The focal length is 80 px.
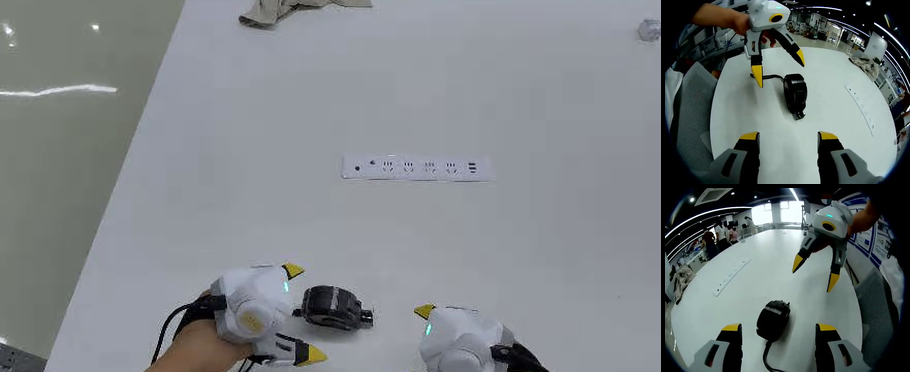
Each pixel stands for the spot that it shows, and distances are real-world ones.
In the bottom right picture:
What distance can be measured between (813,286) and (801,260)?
0.132 m

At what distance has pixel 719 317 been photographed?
0.199m

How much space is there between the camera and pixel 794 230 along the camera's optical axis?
135.3cm

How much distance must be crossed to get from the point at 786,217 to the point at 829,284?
517.2 cm

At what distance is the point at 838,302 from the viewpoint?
0.226m

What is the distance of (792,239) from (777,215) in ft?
15.209

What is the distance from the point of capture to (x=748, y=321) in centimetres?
20.0

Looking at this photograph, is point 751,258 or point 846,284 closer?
point 846,284

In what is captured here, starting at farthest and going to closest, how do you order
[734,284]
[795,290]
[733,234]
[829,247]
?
[733,234]
[829,247]
[734,284]
[795,290]

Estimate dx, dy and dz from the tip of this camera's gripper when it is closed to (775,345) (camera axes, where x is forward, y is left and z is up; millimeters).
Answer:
(39, 21, -87)

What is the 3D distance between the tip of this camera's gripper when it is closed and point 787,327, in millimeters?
89

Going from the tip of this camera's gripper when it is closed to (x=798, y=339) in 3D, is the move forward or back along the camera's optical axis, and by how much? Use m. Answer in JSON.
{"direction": "forward", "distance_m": 0.049}

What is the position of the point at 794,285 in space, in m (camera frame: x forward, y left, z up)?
(0.292, -0.044, 0.000)

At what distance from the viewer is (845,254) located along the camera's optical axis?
138 millimetres

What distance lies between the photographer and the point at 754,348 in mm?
147

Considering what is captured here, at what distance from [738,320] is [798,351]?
0.613 ft

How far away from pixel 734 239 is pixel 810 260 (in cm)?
299.4

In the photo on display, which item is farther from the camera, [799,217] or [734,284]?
[799,217]

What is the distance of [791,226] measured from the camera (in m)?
2.358

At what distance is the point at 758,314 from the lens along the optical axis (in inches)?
8.51

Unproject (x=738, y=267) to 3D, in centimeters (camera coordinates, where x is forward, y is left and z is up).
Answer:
(40.3, 24.6, 10.0)

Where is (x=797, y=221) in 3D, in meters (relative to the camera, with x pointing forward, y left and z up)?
(3.481, -0.888, 3.603)

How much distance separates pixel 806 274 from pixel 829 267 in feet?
0.532

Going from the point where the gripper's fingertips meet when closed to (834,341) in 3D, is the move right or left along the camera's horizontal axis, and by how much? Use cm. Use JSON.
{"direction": "right", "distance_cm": 4.8}

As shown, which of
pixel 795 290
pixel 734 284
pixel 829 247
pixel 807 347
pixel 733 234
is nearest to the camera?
pixel 807 347

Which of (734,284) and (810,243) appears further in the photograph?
(734,284)

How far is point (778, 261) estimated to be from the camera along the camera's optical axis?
418 millimetres
